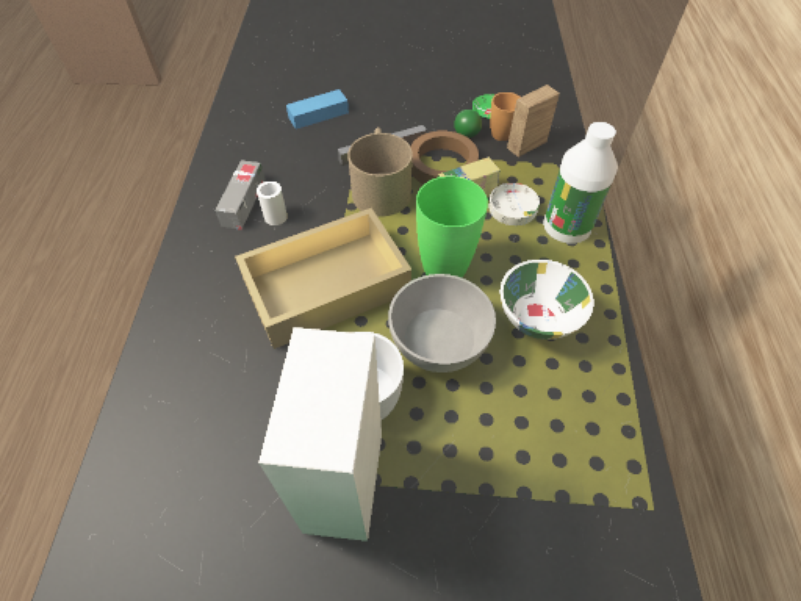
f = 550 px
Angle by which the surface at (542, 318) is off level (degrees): 0
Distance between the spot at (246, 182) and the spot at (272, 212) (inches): 2.6
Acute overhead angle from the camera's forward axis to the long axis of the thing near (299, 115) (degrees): 63
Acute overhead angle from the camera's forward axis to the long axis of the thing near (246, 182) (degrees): 10
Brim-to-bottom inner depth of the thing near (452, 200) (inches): 4.4
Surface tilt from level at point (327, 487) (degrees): 90
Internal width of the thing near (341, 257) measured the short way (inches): 3.8
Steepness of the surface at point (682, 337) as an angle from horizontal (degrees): 90
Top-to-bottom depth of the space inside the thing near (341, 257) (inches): 1.6
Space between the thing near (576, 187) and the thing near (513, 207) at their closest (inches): 0.5
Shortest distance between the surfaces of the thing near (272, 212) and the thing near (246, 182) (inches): 0.9
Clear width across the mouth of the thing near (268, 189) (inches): 0.9
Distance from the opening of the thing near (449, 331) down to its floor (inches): 1.8
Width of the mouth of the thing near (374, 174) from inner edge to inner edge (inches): 3.2
